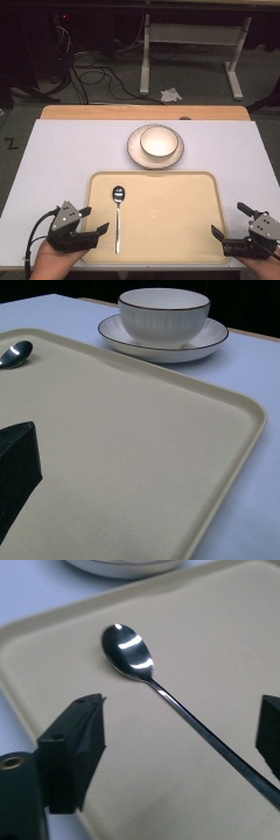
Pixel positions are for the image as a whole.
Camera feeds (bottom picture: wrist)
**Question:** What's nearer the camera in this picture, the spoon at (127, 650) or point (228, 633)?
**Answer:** the spoon at (127, 650)

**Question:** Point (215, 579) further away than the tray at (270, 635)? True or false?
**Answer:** true

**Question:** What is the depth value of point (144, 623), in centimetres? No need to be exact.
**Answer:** 24 centimetres

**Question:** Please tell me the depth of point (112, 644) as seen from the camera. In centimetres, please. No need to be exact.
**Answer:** 20 centimetres

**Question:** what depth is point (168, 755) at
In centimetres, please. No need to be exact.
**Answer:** 16 centimetres

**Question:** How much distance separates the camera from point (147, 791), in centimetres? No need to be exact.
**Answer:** 15 centimetres

